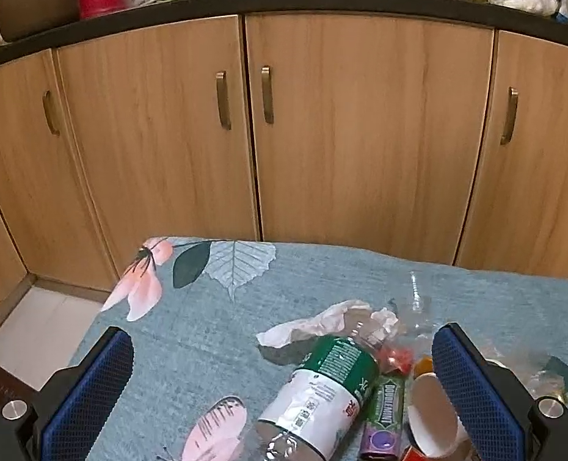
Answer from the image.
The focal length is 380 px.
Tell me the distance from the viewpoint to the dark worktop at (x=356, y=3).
19.6 inches
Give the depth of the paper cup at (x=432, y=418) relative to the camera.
9.8 inches
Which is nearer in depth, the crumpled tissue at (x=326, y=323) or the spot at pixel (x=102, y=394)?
the spot at pixel (x=102, y=394)
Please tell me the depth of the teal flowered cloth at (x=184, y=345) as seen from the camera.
14.3 inches
